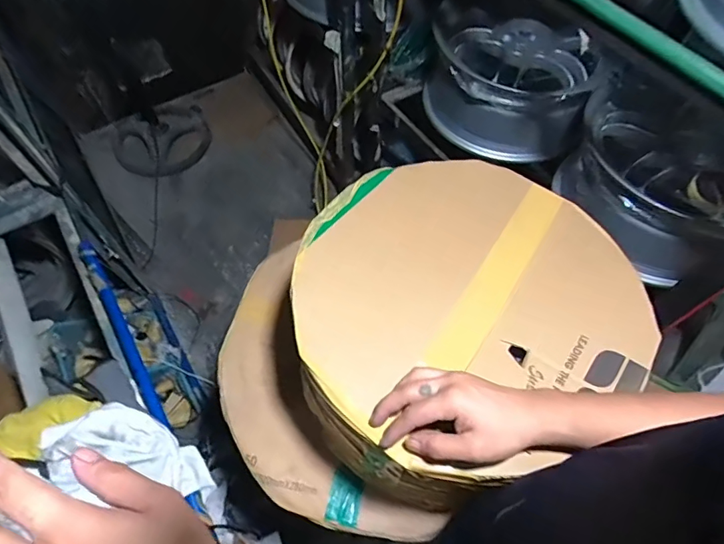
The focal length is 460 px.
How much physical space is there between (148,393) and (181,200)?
1.38 meters

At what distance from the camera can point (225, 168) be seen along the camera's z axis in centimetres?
223.0

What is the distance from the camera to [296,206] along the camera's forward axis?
2018 mm

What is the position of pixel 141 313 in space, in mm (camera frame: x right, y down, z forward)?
(-746, 142, 1569)

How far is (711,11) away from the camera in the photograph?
597mm

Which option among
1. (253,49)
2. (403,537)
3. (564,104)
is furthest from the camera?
(253,49)

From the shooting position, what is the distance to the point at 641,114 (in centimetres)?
101.0

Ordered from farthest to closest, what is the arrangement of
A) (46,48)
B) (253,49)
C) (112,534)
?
(253,49) → (46,48) → (112,534)

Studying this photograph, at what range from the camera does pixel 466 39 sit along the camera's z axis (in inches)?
46.28

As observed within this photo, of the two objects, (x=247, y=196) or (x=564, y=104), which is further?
(x=247, y=196)

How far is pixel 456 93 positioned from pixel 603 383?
0.84m

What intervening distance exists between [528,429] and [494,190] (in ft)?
1.22

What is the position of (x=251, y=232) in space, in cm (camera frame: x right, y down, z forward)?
(-48.2, -17.1, 201.6)

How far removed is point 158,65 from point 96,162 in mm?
670

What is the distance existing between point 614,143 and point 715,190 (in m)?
0.21

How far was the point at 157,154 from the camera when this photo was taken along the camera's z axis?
214.8cm

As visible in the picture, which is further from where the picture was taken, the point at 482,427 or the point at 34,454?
the point at 34,454

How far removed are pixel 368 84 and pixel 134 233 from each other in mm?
1216

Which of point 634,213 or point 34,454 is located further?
point 634,213

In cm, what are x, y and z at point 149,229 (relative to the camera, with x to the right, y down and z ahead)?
(-91.3, -18.3, 199.3)

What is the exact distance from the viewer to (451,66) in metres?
1.10

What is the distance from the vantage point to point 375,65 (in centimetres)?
127.2

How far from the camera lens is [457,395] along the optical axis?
1.402 feet
